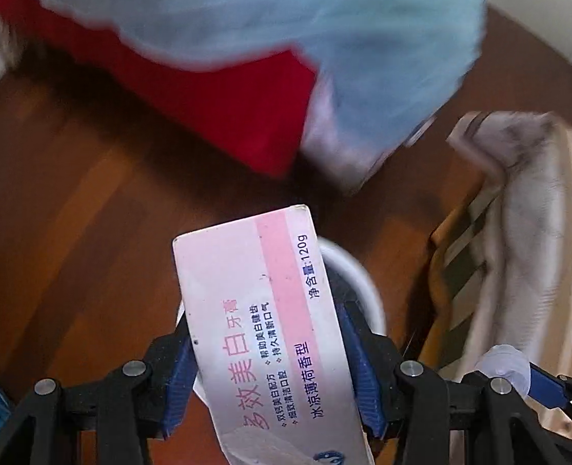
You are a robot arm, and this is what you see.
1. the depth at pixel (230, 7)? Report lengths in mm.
Roughly 298 mm.
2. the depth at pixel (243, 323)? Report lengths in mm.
Roughly 93 mm.
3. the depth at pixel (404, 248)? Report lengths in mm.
Roughly 716 mm.
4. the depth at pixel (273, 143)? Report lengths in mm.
Roughly 561 mm.
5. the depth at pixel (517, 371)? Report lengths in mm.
Roughly 142 mm.
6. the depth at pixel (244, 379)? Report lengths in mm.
Roughly 89 mm.
